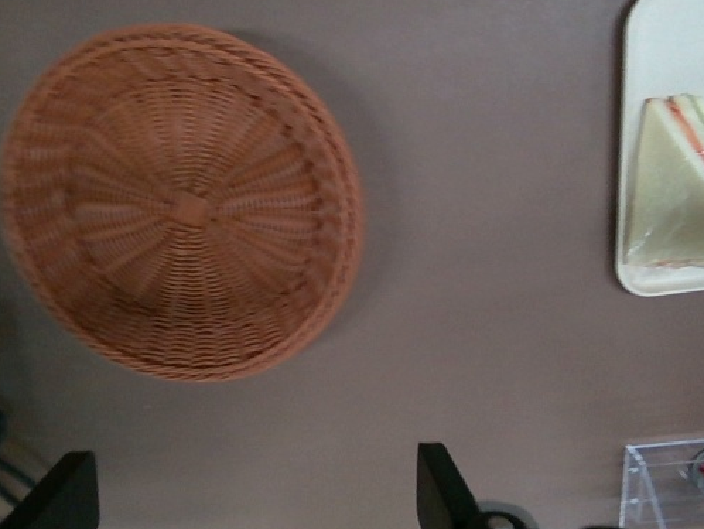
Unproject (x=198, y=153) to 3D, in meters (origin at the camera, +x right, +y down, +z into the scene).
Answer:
(-0.131, -0.095, 0.466)

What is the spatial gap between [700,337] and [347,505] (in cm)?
39.9

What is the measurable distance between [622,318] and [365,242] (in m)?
0.260

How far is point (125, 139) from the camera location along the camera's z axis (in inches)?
18.17

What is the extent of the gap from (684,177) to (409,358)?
292 millimetres

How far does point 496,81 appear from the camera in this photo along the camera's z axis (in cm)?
45.8

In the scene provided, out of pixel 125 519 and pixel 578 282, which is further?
pixel 125 519

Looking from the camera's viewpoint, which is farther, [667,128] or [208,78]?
[667,128]

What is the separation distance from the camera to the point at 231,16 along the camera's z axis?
43.9cm

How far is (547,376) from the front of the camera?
549 millimetres

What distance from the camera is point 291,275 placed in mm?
490

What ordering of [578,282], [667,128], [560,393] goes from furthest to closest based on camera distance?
[560,393]
[578,282]
[667,128]

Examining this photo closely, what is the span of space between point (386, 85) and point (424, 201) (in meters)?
0.105

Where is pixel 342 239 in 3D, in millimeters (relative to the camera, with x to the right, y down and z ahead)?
(-8, -20, 439)

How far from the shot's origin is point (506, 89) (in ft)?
1.510

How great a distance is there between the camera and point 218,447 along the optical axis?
57.2 cm

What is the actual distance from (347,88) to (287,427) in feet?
1.113

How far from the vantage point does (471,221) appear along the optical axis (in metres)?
0.497

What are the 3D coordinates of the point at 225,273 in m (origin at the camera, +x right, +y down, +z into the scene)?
(-0.115, 0.008, 0.497)

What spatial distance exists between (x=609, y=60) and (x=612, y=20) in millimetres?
30

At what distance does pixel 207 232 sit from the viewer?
487mm

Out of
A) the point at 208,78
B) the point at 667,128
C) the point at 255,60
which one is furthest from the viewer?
the point at 667,128

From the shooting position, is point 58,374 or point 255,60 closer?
point 255,60
